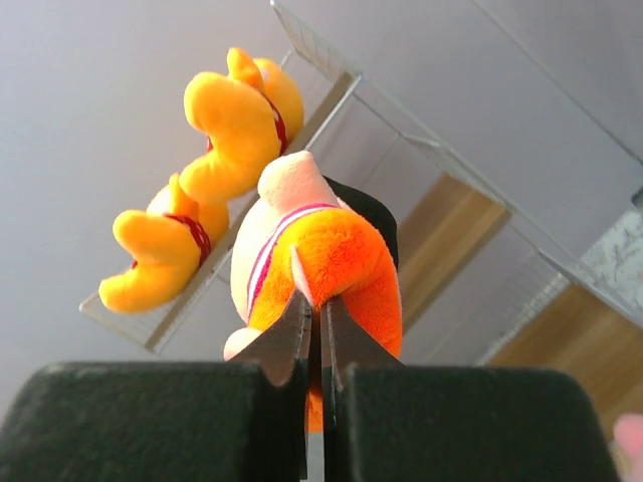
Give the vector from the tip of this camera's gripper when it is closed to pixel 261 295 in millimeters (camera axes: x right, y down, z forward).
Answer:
(-21, -1, -3)

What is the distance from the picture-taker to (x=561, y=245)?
1.808 ft

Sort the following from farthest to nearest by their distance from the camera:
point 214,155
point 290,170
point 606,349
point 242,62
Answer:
point 606,349, point 242,62, point 214,155, point 290,170

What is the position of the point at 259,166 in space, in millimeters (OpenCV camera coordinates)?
(-48, -61, 305)

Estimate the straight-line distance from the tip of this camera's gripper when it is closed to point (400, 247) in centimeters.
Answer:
32.0

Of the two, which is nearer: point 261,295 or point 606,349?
point 261,295

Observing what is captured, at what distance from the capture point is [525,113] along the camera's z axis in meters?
0.515

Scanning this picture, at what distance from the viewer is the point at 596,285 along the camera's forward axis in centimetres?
50.0

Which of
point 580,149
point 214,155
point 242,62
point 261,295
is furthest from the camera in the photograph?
point 580,149

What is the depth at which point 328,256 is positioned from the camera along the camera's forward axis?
0.424 ft

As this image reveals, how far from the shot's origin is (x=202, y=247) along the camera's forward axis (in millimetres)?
352

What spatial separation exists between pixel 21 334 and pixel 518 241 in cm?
77.1

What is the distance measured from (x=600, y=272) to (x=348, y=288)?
521mm

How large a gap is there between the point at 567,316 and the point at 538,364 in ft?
0.235

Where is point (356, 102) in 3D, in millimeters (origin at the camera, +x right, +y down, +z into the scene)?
(46, -190, 524)

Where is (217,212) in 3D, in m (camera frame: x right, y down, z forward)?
(-0.102, -0.032, 0.387)

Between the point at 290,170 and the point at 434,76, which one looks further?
the point at 434,76

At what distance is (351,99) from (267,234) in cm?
40.5

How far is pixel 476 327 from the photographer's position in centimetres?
59.7

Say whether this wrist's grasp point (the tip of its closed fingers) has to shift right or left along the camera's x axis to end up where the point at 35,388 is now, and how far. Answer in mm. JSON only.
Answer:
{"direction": "left", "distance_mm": 23}

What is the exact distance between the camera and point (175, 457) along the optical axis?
1.18 inches

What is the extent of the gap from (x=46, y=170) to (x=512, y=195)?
0.647m

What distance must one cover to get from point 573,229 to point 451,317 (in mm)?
213

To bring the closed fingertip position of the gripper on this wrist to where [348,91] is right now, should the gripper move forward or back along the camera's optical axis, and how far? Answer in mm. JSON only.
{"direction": "forward", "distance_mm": 134}

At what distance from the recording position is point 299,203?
0.164 m

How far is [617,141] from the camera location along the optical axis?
0.524 m

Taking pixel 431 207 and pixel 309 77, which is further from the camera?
pixel 309 77
